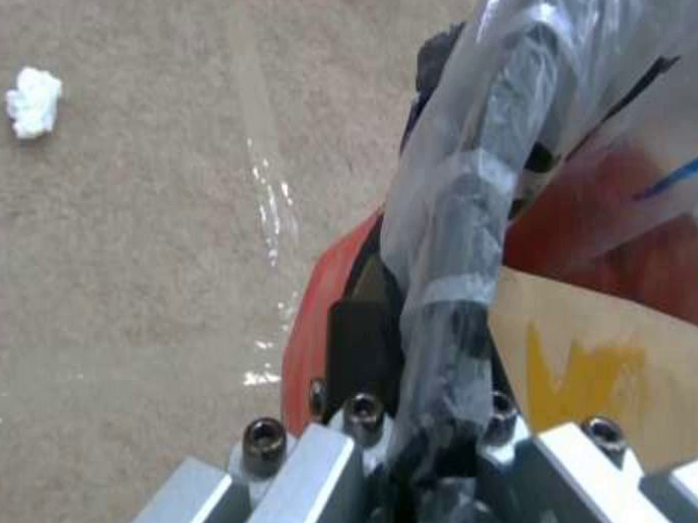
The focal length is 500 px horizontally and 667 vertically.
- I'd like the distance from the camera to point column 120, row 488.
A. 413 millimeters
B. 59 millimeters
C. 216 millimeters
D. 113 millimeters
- A
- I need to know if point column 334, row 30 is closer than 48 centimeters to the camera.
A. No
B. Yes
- A
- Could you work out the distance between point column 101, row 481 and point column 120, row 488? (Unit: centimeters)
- 1.6 centimeters
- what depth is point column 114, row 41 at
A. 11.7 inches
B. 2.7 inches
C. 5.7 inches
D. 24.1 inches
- D
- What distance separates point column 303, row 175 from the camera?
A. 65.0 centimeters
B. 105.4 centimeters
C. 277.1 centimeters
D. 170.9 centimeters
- A
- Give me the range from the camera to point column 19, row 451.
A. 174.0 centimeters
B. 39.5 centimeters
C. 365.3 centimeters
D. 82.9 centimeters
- B
